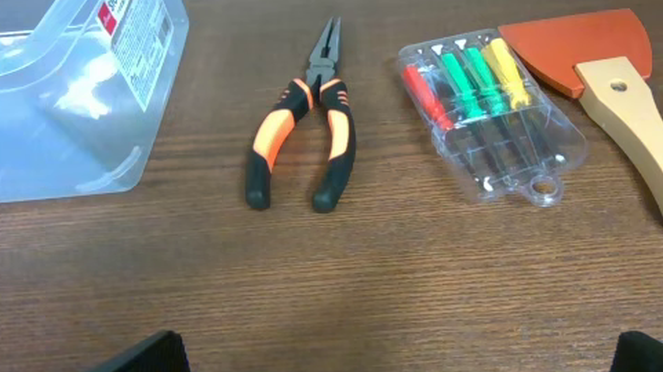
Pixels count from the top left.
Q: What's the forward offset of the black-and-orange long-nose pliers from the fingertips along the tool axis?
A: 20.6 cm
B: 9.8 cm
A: A
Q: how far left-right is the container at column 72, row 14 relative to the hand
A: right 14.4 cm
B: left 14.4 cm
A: B
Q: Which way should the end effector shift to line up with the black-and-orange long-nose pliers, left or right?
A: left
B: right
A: A
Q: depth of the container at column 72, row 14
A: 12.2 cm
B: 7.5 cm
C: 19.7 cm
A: C
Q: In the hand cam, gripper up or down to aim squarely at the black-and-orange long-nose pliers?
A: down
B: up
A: B
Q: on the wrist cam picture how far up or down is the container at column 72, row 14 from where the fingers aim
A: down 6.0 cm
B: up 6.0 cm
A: B
